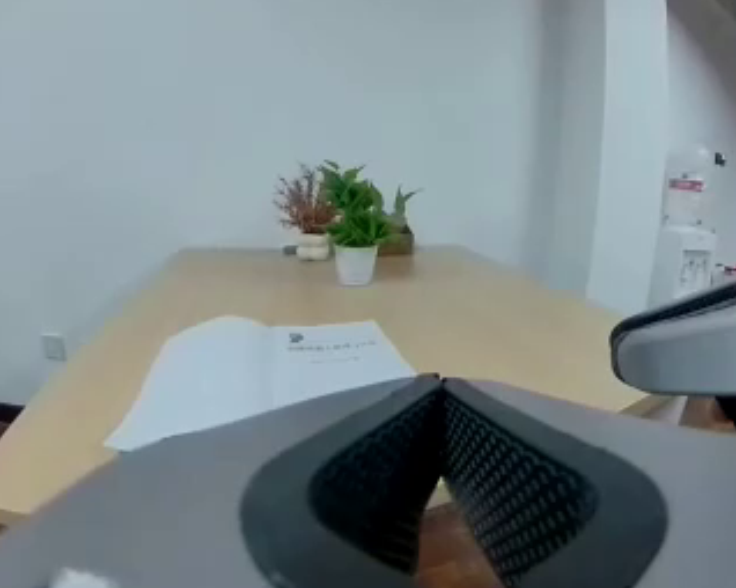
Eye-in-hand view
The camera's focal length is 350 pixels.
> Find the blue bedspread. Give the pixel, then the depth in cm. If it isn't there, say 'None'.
None
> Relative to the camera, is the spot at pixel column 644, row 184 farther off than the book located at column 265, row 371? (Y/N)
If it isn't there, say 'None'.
Y
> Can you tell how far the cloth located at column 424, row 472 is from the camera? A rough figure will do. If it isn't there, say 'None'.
None
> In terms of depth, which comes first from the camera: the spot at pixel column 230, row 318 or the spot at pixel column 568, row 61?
the spot at pixel column 230, row 318
